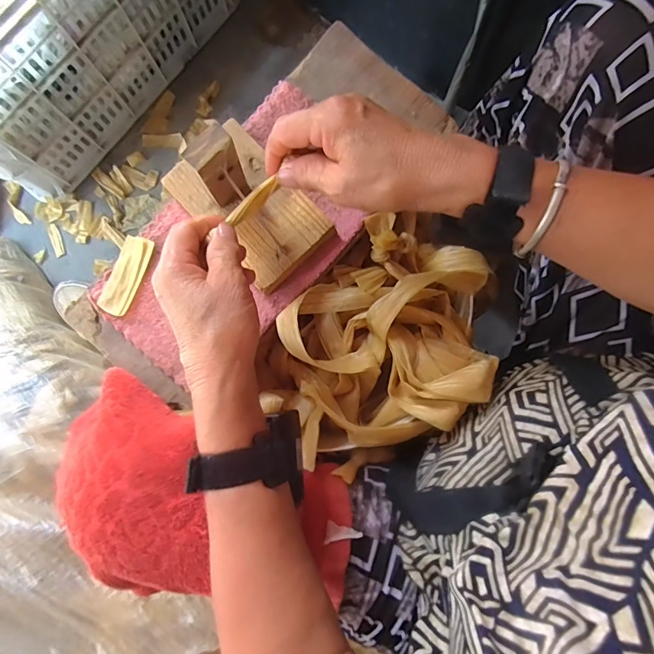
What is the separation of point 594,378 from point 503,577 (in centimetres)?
17.7

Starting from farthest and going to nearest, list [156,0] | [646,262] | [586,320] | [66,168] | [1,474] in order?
[66,168] → [156,0] → [1,474] → [586,320] → [646,262]

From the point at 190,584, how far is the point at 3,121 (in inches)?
25.10

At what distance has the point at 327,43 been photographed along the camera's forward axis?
429mm

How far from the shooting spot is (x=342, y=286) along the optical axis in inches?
16.66

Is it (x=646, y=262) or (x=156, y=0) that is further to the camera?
(x=156, y=0)

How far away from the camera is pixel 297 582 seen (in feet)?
0.891

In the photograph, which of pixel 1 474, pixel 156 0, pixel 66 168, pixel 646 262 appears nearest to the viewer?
pixel 646 262

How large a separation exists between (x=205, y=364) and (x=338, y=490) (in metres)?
0.188

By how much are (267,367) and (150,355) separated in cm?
12.2

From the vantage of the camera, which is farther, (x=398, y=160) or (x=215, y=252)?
(x=215, y=252)

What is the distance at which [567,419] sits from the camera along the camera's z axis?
0.325m

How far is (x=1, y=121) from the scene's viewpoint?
0.590 m

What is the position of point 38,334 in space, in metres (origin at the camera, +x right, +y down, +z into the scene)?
(-0.411, 0.010, 0.625)

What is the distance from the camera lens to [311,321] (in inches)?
18.00

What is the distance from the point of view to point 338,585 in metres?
0.355

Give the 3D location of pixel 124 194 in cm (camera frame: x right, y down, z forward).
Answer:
(-34.9, -22.9, 75.8)

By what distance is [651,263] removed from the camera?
10.19 inches

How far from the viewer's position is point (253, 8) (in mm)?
792

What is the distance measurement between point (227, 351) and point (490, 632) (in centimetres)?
21.3

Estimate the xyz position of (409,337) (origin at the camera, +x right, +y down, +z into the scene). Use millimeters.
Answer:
(79, 10, 420)

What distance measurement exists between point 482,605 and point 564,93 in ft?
1.158

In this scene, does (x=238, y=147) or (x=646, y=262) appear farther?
(x=238, y=147)
